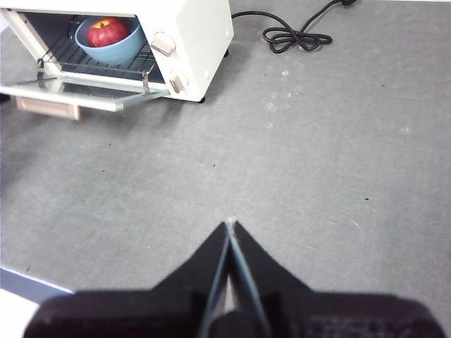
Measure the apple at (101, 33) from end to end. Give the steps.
Real size ≈ 7.3 cm
Edge pixels: (87, 41), (124, 22)
Size in the image = √((124 - 87)² + (41 - 22)²) = 42 px
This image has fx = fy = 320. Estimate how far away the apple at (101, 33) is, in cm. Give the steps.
Depth = focal length × real size / size in the image = 320 × 7.3 / 42 = 55.6 cm
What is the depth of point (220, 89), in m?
0.650
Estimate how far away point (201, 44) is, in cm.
54.9
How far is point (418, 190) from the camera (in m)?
0.470
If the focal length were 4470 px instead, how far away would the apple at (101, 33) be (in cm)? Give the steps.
Depth = focal length × real size / size in the image = 4470 × 7.3 / 42 = 776.9 cm
